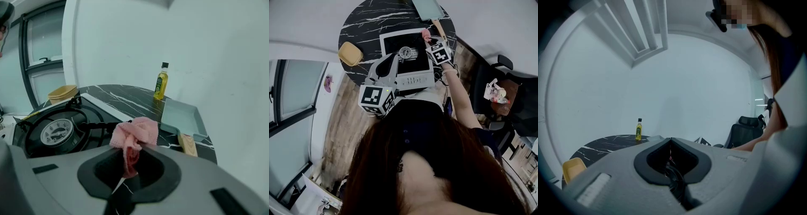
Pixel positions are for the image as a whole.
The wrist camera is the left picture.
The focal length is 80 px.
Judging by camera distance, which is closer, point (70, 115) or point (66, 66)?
point (70, 115)

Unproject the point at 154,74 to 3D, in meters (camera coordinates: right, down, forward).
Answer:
(0.240, -0.394, 0.903)

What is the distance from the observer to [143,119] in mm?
115

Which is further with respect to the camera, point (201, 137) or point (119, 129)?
point (201, 137)

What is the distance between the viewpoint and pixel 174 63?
0.659m

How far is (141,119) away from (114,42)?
33.27 inches

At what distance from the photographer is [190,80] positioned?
0.538 m

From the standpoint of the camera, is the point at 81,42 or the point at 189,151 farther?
the point at 81,42

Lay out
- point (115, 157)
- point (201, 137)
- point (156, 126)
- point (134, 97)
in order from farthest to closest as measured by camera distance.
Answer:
point (134, 97) > point (201, 137) > point (156, 126) > point (115, 157)

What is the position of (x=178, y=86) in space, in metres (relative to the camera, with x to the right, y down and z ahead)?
(0.400, -0.186, 0.666)

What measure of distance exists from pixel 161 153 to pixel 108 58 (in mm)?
867

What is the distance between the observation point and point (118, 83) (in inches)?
33.85

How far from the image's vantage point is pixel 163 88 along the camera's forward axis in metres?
0.435

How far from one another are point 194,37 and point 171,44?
0.920ft

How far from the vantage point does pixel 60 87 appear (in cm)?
37.7

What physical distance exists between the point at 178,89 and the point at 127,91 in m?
0.471

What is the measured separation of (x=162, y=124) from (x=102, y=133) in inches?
7.31

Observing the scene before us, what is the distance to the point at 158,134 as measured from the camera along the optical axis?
251mm

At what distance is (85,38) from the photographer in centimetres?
53.0

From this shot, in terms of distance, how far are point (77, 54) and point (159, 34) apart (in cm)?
87.4

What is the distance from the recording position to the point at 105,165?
2.57 inches

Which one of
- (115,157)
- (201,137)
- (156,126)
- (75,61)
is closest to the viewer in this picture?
(115,157)

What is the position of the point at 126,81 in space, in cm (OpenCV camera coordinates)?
(-9.2, -29.1, 86.6)
